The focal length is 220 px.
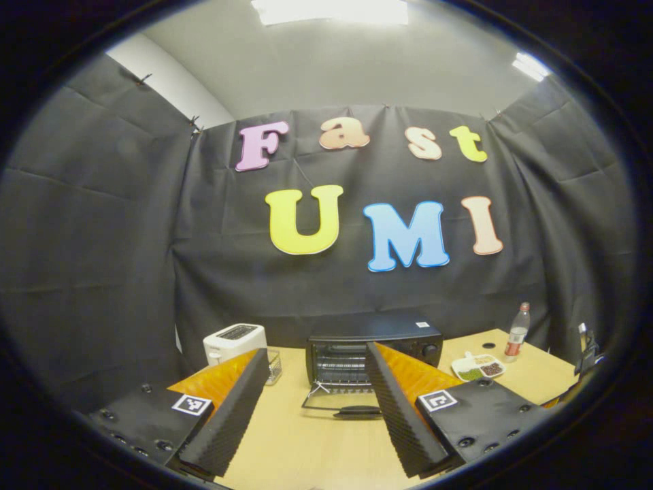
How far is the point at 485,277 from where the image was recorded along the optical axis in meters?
0.81

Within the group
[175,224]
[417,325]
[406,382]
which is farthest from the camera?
[175,224]

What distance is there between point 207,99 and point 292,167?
1935 mm

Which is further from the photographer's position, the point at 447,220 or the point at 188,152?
the point at 188,152

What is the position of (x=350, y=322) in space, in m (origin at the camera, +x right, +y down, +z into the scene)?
(0.081, 0.280, 0.655)

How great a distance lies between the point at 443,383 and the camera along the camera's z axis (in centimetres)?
7.8

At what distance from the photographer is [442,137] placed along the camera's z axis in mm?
985

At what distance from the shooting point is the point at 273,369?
558 mm

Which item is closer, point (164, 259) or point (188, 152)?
point (164, 259)

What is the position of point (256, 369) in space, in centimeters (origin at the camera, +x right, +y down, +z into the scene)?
(-4.3, 9.0, 11.1)

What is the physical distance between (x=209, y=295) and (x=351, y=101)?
252.9 centimetres

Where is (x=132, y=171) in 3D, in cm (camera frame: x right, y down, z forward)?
(-91.1, -41.4, 66.9)

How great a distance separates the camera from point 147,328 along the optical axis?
603 mm

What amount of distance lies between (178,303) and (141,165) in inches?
31.94

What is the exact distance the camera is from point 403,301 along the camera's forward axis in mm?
842

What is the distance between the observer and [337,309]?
864 mm

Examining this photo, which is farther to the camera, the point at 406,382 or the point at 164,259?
the point at 164,259

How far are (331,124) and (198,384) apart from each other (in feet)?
4.31

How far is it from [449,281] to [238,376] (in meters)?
0.94

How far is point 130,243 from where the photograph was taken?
0.62 metres

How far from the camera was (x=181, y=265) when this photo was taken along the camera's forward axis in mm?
856

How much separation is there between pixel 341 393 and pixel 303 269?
1.874ft

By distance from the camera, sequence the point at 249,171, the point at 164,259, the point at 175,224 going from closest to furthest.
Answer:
the point at 164,259, the point at 175,224, the point at 249,171
